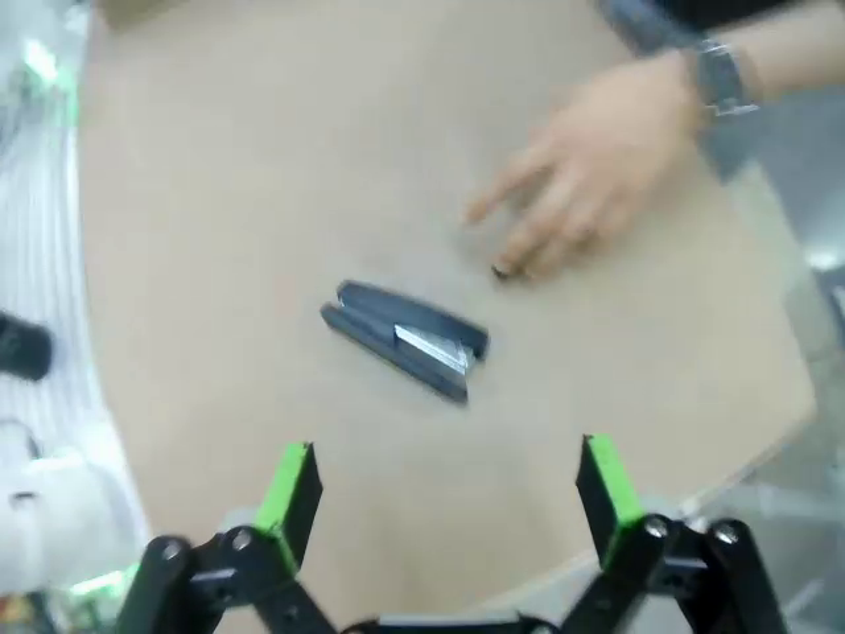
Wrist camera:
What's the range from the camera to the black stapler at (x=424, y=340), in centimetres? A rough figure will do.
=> 34 cm
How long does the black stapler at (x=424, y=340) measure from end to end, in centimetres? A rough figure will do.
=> 11 cm
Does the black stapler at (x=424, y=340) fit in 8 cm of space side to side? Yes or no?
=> yes
